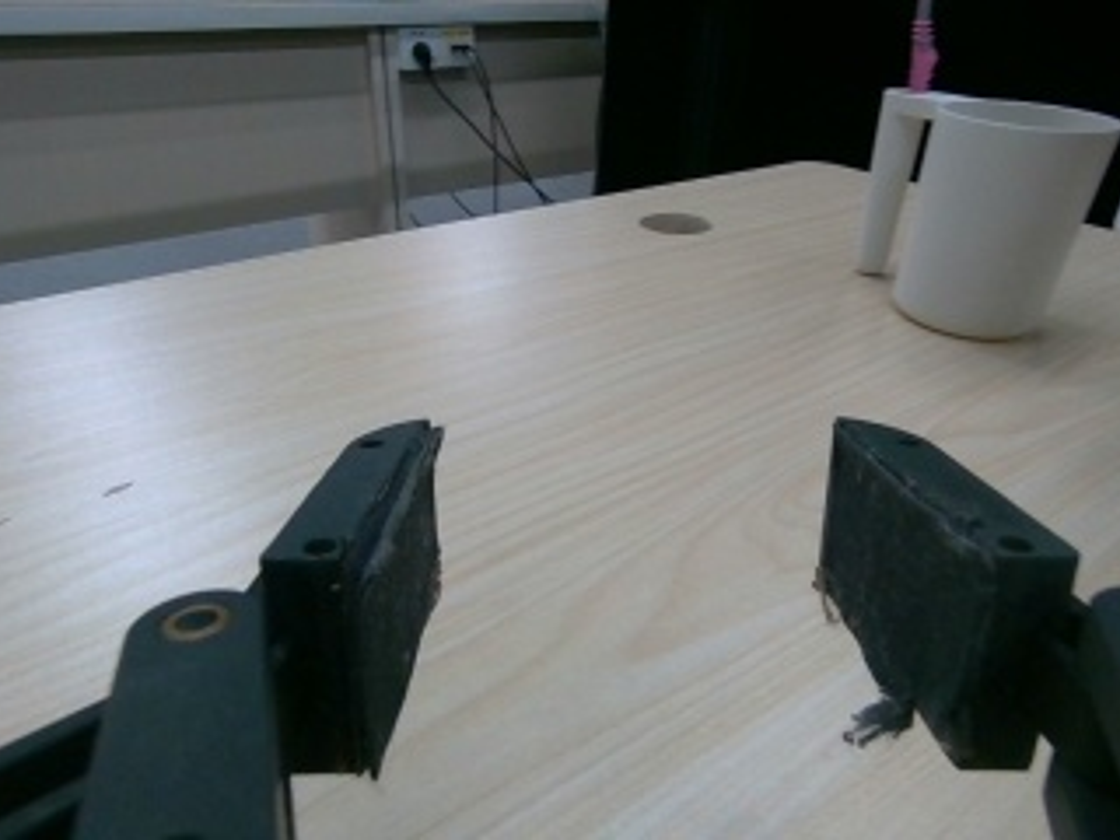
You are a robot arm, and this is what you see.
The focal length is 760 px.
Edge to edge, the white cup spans 0.10 metres.
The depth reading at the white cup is 0.31 metres.
